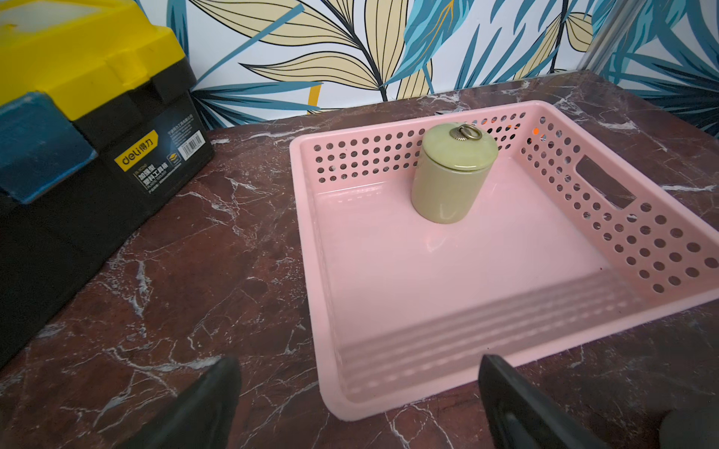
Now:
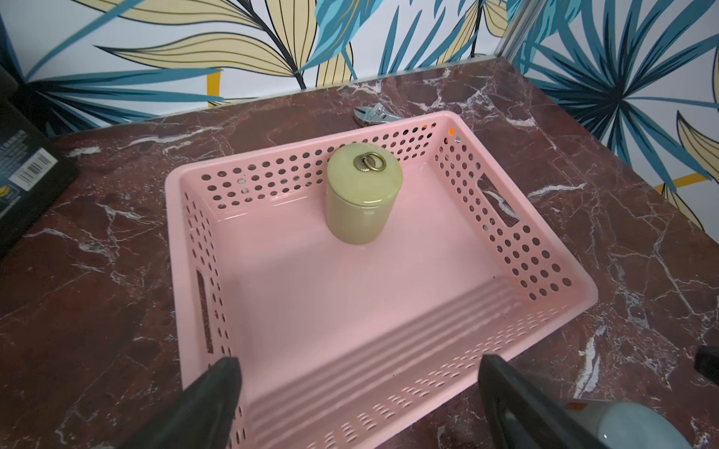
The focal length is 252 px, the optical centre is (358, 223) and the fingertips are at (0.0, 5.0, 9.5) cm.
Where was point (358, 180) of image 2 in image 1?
[455, 146]
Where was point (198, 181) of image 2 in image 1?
[310, 151]
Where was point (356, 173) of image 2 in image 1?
[453, 141]
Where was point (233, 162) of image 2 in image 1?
[340, 135]
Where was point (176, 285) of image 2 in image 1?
[301, 227]
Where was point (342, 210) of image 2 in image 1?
[432, 182]
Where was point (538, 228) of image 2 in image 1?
[664, 204]
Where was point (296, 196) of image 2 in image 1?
[382, 179]
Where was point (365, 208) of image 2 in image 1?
[460, 174]
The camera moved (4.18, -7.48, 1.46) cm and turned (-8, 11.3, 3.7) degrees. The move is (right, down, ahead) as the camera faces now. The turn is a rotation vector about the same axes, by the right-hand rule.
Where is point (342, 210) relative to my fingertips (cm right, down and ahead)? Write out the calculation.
Same point in image 1: (432, 182)
Lens distortion: small
With the camera's turn undone = (432, 182) rotated by (8, -11.3, -3.7) degrees = (378, 144)
Shift in y = 144 - 210 = -66 px
Pixels from centre = 144 - 223 = -79 px
Depth = (focal length * move down - pixels from centre * move ahead) / shift = (252 * (-7.48) - (-79) * 1.46) / (-66) = (-1884.96 - (-115.34)) / (-66) = -1769.62 / (-66) = 26.8 cm
Right of the camera = (x - centre x) * depth / focal length = (342 - 358) * 26.8 / 252 = -1.7 cm
Down from the camera = (y - centre y) * depth / focal length = (210 - 223) * 26.8 / 252 = -1.4 cm
From the fingertips = (right, down, depth) - fingertips = (-1.7, -1.4, 26.8) - (0.0, 5.0, 9.5) = (-1.7, -6.4, 17.3) cm
If I closed now, would that point be between the fingertips? no
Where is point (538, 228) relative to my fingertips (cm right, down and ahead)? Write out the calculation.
Same point in image 1: (664, 204)
Lens distortion: small
With the camera's turn undone = (664, 204) rotated by (8, -11.3, -3.7) degrees = (566, 159)
Shift in y = 159 - 228 = -69 px
Pixels from centre = 159 - 223 = -64 px
Depth = (focal length * move down - pixels from centre * move ahead) / shift = (252 * (-7.48) - (-64) * 1.46) / (-69) = (-1884.96 - (-93.44)) / (-69) = -1791.52 / (-69) = 26.0 cm
Right of the camera = (x - centre x) * depth / focal length = (538 - 358) * 26.0 / 252 = 18.6 cm
Down from the camera = (y - centre y) * depth / focal length = (228 - 223) * 26.0 / 252 = 0.5 cm
From the fingertips = (right, down, depth) - fingertips = (18.6, 0.5, 26.0) - (0.0, 5.0, 9.5) = (18.6, -4.5, 16.5) cm
If I closed now, would that point be between the fingertips? no
